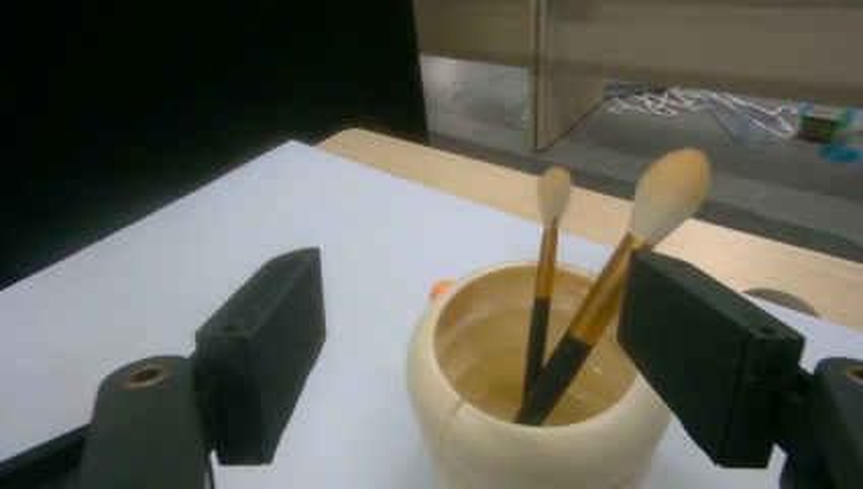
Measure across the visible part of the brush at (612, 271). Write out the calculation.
Real span ≈ 10.5 cm
Opposite edges: (539, 373), (699, 151)
Span in the image = sqrt((699 - 539)^2 + (373 - 151)^2) = 274 px
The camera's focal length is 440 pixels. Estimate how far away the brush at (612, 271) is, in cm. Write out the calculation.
Depth = focal length * real span / span in the image = 440 * 10.5 / 274 = 16.9 cm
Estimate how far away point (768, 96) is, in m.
1.30
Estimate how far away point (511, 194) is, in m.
0.47
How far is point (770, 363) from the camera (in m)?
0.07
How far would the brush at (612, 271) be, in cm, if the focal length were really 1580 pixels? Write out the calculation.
Depth = focal length * real span / span in the image = 1580 * 10.5 / 274 = 60.5 cm
